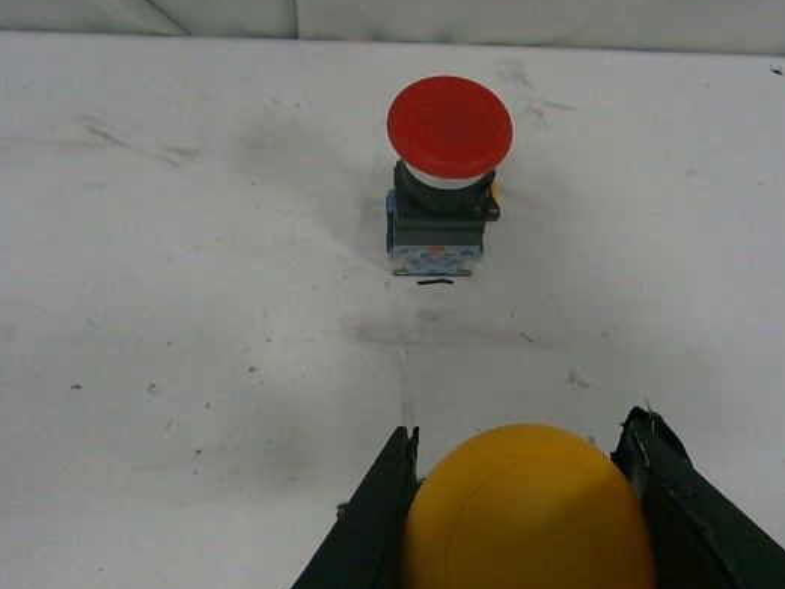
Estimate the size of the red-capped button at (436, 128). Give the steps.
Physical size ≈ 3.7 cm
Opposite edges: (387, 128), (511, 128)
Apparent size = 511 - 387 = 124 px
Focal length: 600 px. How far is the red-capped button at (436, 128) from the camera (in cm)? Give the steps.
Distance = focal length * physical size / apparent size = 600 * 3.7 / 124 = 17.9 cm
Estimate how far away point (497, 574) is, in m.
0.074
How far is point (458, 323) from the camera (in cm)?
23.5
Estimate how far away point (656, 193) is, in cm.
27.3
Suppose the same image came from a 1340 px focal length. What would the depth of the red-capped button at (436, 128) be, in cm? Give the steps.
Distance = focal length * physical size / apparent size = 1340 * 3.7 / 124 = 40.0 cm
